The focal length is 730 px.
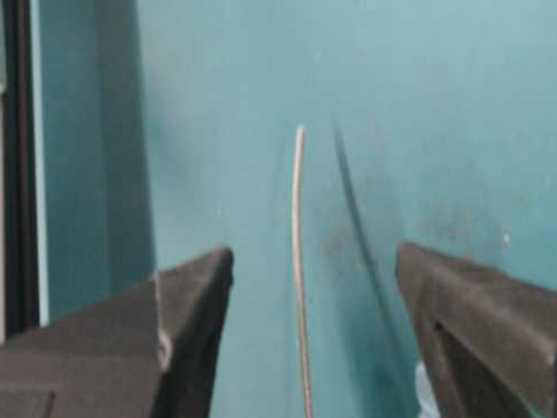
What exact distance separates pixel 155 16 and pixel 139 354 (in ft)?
0.57

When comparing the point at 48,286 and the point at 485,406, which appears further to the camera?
the point at 48,286

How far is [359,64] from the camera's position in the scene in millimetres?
222

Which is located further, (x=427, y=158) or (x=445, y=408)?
(x=427, y=158)

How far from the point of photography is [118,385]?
7.8 centimetres

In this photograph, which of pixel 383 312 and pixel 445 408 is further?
pixel 383 312

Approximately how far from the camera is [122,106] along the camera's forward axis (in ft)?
0.75

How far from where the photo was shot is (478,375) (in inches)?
5.18

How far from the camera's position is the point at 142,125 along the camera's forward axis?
0.23 metres

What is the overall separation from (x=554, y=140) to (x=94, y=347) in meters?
0.16

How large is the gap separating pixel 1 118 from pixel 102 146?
0.131 feet

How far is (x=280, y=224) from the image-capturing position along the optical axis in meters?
0.21

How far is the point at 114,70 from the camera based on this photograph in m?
0.23

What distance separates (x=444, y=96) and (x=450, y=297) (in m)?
0.10

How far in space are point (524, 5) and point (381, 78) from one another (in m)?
0.05

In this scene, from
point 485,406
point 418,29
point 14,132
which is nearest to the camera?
point 485,406

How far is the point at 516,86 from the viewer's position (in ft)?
0.70

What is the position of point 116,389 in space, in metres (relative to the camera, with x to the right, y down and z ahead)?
(-0.017, 0.019, 0.077)

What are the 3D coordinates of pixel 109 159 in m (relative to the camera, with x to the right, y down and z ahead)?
(-0.052, -0.015, 0.224)

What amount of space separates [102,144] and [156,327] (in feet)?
0.47

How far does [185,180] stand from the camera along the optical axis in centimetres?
21.9

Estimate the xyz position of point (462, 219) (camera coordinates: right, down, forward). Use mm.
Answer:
(50, 3, 203)

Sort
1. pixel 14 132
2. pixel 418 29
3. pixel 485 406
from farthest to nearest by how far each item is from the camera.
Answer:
pixel 418 29, pixel 14 132, pixel 485 406
